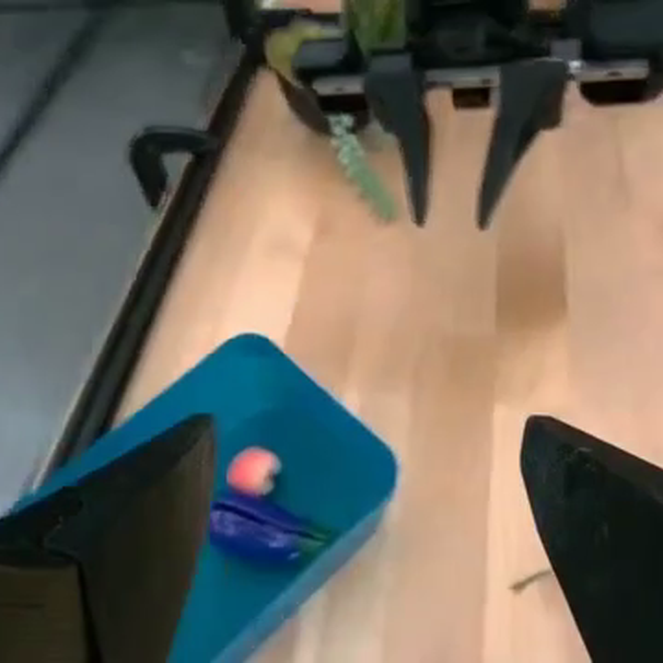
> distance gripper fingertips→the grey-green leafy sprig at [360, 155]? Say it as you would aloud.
four hundred sixteen millimetres
